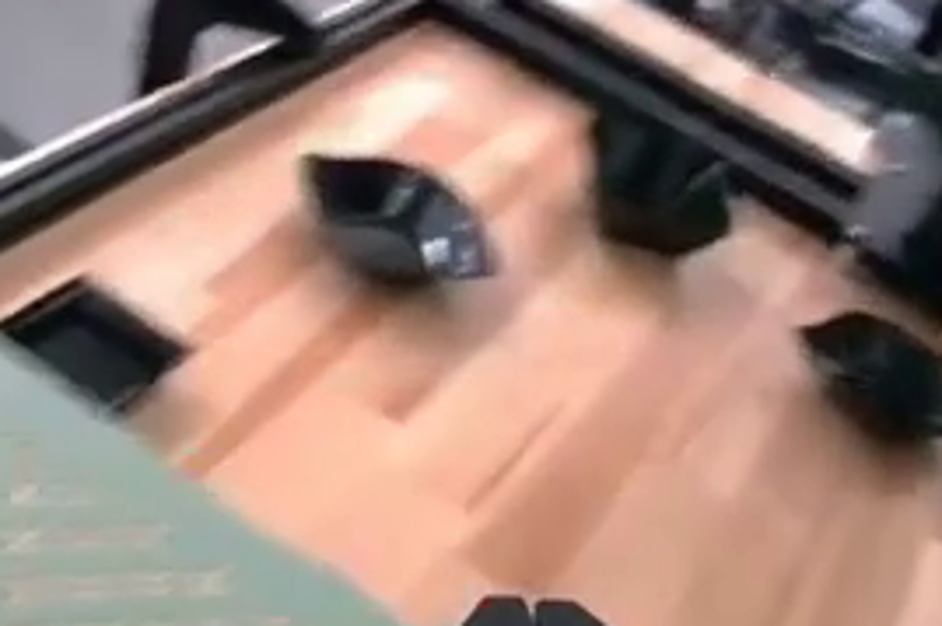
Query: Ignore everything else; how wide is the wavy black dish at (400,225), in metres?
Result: 0.081 m
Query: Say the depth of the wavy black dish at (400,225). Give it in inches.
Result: 21.7 in
